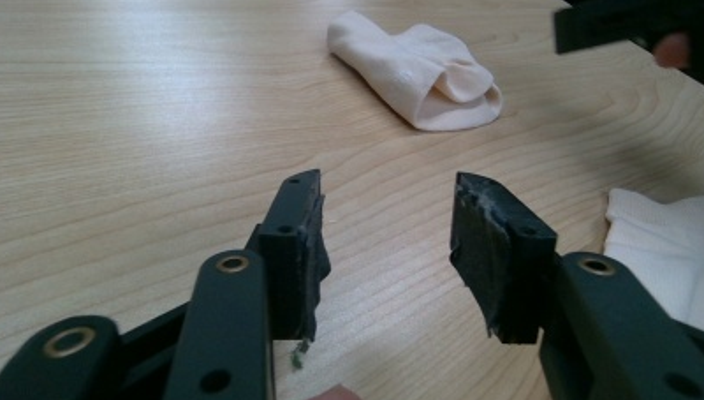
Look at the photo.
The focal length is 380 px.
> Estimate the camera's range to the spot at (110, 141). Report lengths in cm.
I'd estimate 14.3 centimetres.
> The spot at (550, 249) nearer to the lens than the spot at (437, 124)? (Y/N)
Y
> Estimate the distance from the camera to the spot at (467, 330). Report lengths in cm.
It's roughly 13.2 centimetres from the lens.
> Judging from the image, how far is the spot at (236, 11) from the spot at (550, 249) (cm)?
Best guess: 23.7 centimetres.
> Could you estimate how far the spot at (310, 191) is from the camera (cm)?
The spot at (310, 191) sits about 9.2 centimetres away.
